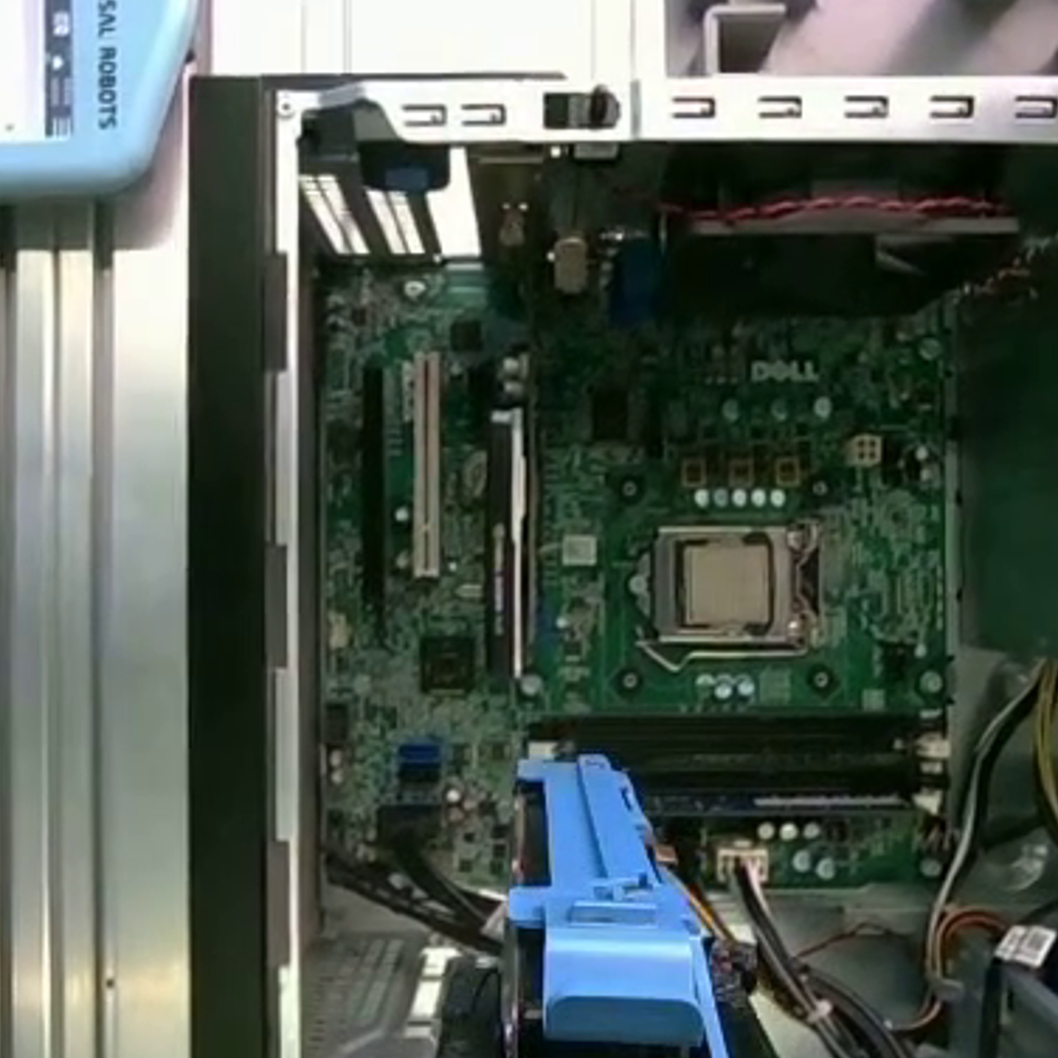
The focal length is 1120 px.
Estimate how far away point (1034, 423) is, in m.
0.380
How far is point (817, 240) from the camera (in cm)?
31.1
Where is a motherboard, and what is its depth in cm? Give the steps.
Pixel: (648, 541)
Opposite edges: (325, 573), (947, 579)
Span in pixels = √((947 − 325)² + (579 − 573)²) = 622 px
Physical span ≈ 24.3 cm
Distance from the camera = focal length × physical span / span in pixels = 1120 × 24.3 / 622 = 43.8 cm
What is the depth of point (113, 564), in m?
0.453
